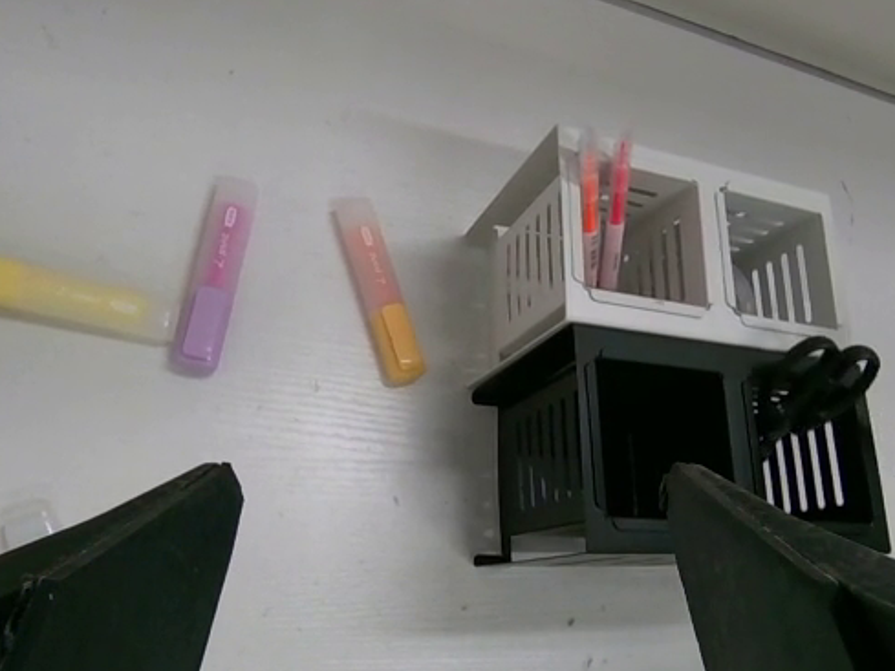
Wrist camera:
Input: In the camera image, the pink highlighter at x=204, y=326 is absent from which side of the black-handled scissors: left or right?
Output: right
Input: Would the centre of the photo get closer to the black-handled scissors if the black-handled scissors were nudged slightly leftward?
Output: yes
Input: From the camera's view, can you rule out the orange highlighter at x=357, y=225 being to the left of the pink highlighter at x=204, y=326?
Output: yes
